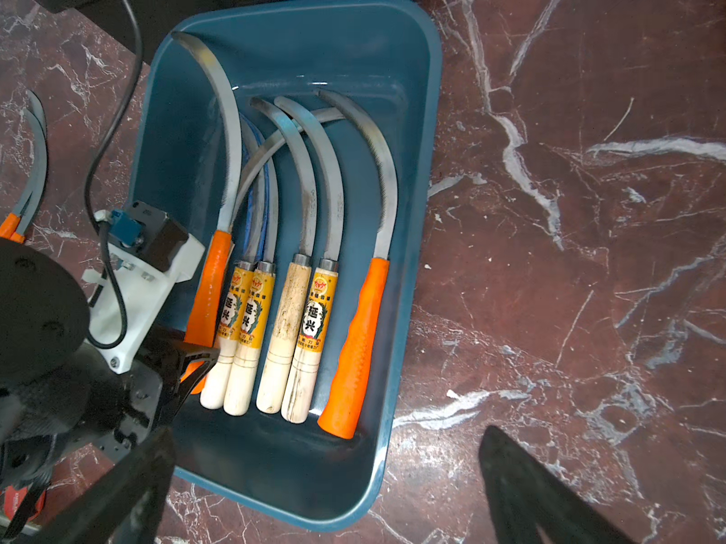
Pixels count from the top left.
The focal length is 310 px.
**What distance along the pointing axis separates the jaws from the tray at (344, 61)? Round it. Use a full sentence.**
Looking down the gripper's axis, the fingertips are behind the tray at (344, 61) by 26 cm.

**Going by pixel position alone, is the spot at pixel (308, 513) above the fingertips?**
Nope.

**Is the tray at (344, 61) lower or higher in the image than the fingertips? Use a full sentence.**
In the image, the tray at (344, 61) appears higher than the fingertips.

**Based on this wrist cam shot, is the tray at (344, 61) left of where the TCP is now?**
Nope

